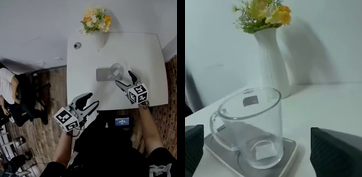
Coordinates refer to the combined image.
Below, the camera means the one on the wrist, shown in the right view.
Guess how far the spot at pixel (270, 20) is from the lens. I need it in m.

About 0.251 m

Distance of the spot at pixel (223, 13) from the lens? I need it in m.

About 0.518 m

Camera-wise, the spot at pixel (306, 9) or the spot at pixel (292, 162), which is closer?

The spot at pixel (292, 162)

